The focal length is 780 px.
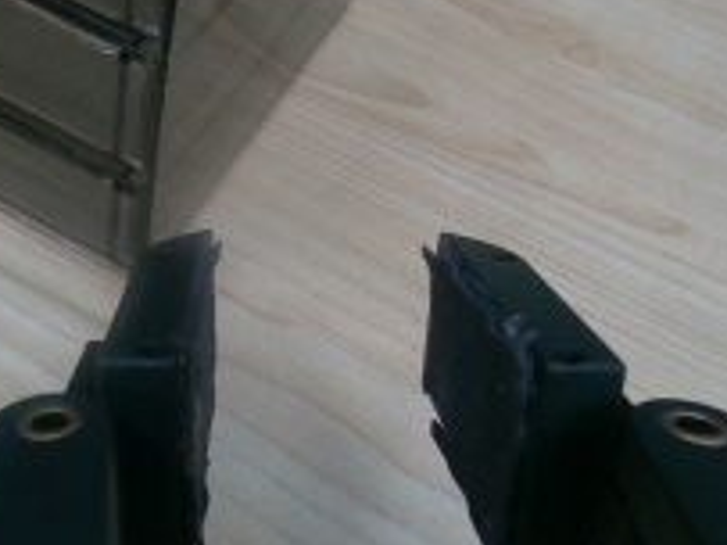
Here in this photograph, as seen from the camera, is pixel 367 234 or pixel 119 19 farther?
pixel 367 234

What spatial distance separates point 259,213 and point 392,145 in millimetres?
50

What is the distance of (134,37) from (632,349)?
0.498 feet

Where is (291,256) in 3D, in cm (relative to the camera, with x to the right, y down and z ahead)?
(-1.9, -0.4, 20.0)

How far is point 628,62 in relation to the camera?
28.7 cm

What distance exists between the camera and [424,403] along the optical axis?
0.189m

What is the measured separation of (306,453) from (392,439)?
0.068ft

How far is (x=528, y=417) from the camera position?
0.078 metres

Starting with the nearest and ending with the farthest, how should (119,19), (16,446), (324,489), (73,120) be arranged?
1. (16,446)
2. (119,19)
3. (73,120)
4. (324,489)

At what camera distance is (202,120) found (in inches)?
6.51

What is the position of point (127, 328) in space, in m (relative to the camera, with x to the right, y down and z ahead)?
(-0.024, 0.006, 0.077)

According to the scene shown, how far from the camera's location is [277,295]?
0.631 feet

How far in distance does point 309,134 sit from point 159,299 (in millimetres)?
148

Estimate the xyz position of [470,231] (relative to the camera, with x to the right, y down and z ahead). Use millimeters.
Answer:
(29, -12, 223)

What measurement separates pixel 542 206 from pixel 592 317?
37mm

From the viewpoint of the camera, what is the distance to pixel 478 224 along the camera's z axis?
224 millimetres

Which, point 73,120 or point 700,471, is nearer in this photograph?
point 700,471

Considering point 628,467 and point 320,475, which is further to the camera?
point 320,475

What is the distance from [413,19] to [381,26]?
13 millimetres

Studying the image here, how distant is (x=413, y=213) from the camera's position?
0.220m

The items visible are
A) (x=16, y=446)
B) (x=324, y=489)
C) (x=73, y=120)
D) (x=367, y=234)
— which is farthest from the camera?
(x=367, y=234)

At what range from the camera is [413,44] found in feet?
0.851

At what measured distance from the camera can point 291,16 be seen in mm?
192
